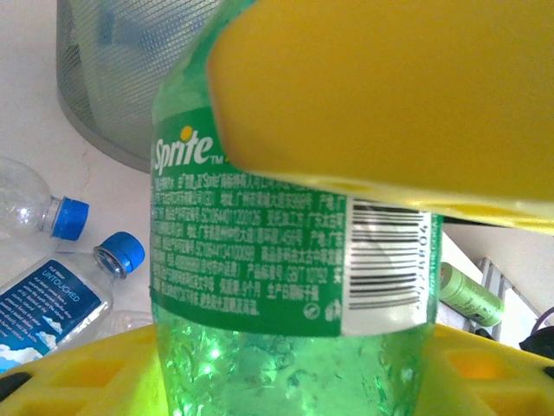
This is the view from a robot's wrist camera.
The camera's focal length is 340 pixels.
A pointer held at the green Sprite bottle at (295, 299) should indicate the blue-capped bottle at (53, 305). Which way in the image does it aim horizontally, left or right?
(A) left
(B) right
(A) left
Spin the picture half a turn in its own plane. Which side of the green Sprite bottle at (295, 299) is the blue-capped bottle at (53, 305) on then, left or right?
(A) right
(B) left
(A) right
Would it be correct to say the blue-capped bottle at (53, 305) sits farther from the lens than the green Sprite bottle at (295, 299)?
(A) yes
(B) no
(A) yes
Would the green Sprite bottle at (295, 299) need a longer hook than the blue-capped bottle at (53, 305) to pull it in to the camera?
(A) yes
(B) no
(B) no
